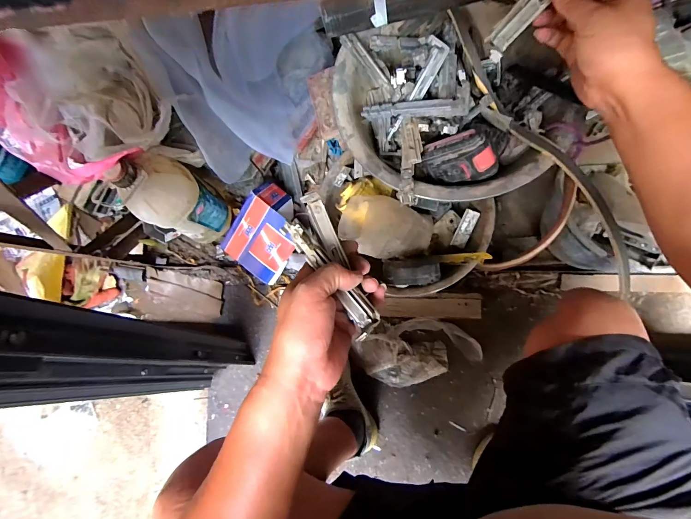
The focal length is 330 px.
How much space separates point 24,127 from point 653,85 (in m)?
0.925

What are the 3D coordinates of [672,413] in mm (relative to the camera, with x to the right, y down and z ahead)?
(412, 193, 417)

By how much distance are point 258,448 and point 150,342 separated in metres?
0.406

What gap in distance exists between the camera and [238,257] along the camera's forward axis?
0.818 metres

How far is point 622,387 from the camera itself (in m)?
0.438

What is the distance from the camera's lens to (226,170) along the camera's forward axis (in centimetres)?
73.2

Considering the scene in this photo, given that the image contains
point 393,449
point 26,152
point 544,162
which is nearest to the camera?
point 544,162

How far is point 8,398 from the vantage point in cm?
35.7

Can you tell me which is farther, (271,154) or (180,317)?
(180,317)

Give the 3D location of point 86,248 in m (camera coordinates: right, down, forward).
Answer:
(-0.568, -0.024, 0.725)

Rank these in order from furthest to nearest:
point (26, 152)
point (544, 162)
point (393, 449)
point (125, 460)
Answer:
point (125, 460) → point (393, 449) → point (26, 152) → point (544, 162)

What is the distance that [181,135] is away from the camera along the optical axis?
76.0cm

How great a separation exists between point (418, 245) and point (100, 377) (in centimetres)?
63.0

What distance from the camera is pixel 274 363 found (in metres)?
0.280

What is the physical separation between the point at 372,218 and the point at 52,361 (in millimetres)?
506

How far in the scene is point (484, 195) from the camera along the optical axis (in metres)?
0.479

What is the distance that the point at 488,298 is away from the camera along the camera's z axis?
0.790 m

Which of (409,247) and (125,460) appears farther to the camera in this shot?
(125,460)

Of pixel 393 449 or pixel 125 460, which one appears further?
pixel 125 460

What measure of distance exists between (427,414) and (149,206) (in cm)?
77.7

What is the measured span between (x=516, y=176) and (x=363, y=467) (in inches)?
28.74

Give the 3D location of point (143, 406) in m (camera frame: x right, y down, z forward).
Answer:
(-0.555, 0.403, 0.911)

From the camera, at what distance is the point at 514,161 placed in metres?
0.550
